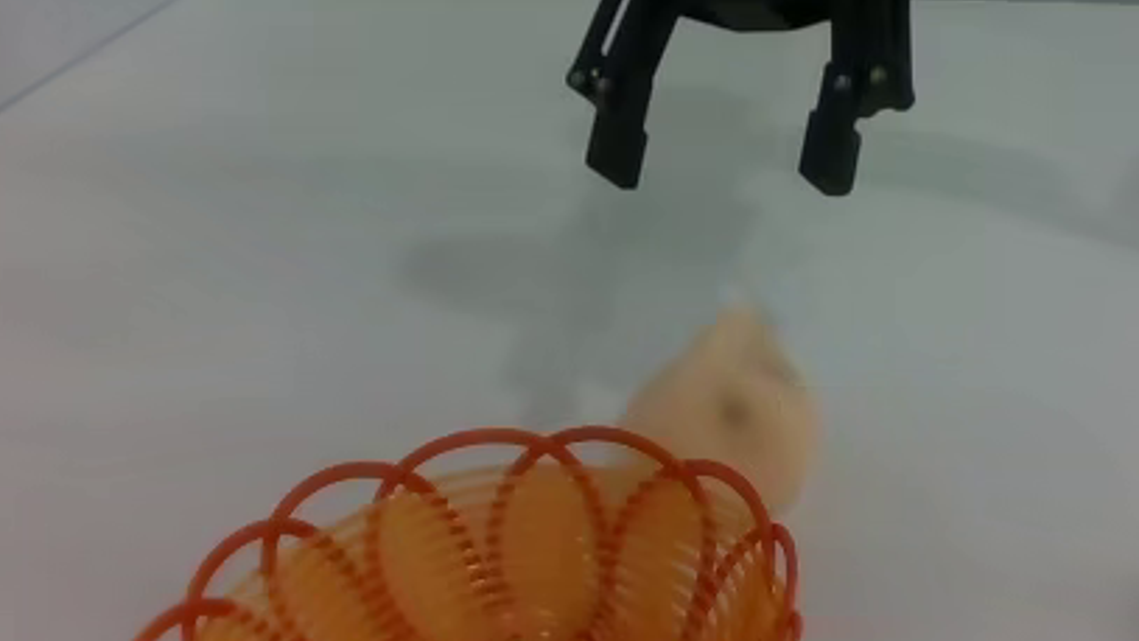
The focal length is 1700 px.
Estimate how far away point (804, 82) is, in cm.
80.9
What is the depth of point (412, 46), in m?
0.87
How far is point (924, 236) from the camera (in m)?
0.65
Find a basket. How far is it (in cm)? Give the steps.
Position in the image: (575, 597)
Opposite edges: (186, 600), (793, 600)
Apparent size = 793 − 186 = 607 px
Real size ≈ 14.1 cm
Depth = focal length × real size ÷ apparent size = 1700 × 14.1 ÷ 607 = 39.5 cm
